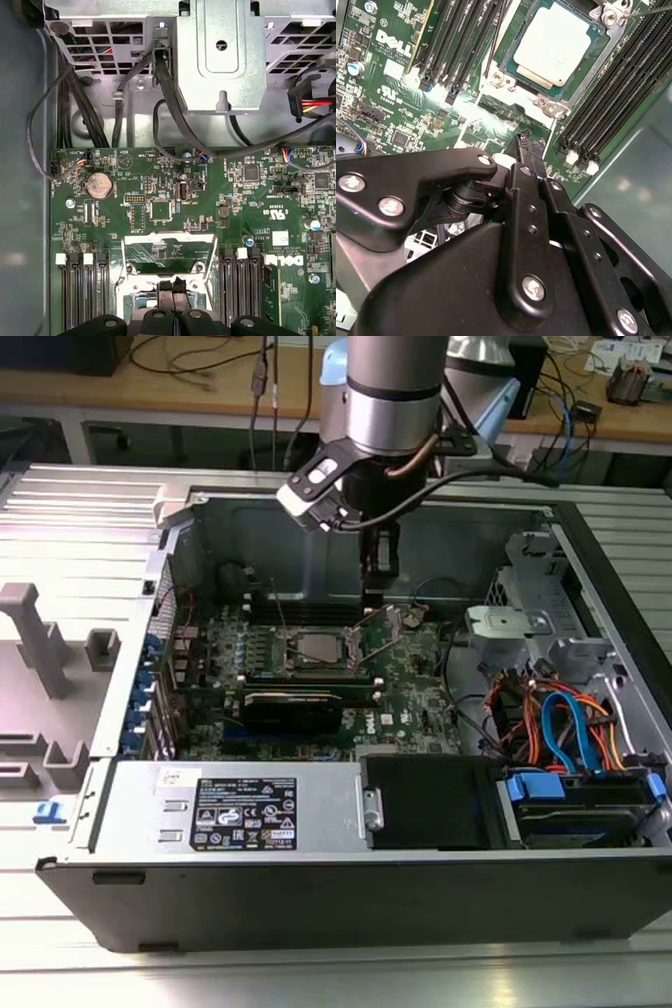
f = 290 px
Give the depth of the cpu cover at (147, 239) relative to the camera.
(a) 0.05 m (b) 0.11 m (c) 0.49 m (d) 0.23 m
(d)
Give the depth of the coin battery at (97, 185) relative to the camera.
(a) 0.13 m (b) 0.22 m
(b)
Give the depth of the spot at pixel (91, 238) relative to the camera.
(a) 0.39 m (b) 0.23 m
(b)
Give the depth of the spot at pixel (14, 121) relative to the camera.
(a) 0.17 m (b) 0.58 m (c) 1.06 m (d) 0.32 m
(a)
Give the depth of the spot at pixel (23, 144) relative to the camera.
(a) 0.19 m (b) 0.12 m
(a)
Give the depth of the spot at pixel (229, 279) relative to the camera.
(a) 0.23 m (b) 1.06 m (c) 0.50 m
(a)
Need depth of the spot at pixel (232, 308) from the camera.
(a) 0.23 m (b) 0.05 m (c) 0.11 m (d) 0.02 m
(a)
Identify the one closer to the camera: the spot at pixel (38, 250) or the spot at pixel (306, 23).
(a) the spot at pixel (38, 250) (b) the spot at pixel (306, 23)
(b)
